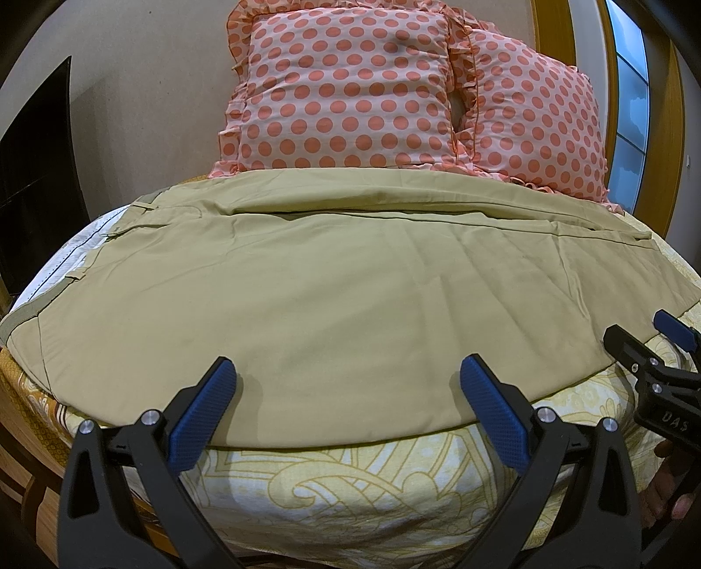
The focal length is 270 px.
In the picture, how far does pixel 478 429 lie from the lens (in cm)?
8.9

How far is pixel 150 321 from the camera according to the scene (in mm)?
129

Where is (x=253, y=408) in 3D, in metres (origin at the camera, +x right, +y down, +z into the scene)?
(-0.039, 0.049, 0.096)

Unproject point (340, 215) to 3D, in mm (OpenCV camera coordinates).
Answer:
(-8, -69, 251)

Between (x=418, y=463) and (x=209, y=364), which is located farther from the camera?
(x=209, y=364)

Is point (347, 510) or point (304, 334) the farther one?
point (304, 334)

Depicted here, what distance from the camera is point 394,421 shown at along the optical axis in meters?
0.094

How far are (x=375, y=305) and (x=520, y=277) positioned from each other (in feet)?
0.372

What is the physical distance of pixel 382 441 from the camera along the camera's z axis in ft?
0.292

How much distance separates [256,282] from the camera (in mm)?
166

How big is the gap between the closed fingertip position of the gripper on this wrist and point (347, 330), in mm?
13

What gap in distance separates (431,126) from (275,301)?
17.83 inches

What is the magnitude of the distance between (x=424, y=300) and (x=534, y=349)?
0.070 meters

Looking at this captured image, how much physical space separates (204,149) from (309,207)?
0.493 m

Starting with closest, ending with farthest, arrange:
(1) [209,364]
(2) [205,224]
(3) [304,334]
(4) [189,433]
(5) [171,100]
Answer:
(4) [189,433], (1) [209,364], (3) [304,334], (2) [205,224], (5) [171,100]

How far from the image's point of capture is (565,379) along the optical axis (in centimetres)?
9.6

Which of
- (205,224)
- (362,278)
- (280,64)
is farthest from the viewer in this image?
(280,64)

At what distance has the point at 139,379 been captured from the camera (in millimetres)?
97

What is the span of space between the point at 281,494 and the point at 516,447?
3.09 inches

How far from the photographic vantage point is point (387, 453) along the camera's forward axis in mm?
85

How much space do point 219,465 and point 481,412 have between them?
3.93 inches

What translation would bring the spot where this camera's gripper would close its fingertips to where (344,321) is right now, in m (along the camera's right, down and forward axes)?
(-0.002, -0.017, 0.008)

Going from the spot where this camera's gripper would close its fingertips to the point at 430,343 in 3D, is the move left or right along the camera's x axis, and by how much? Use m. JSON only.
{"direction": "right", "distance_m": 0.040}

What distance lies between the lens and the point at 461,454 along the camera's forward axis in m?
0.081

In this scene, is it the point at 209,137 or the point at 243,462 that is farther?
the point at 209,137

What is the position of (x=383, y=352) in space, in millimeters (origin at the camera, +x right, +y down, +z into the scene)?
(16, 31, 122)

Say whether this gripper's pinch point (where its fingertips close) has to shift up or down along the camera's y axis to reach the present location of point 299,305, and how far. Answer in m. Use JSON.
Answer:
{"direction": "up", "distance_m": 0.024}
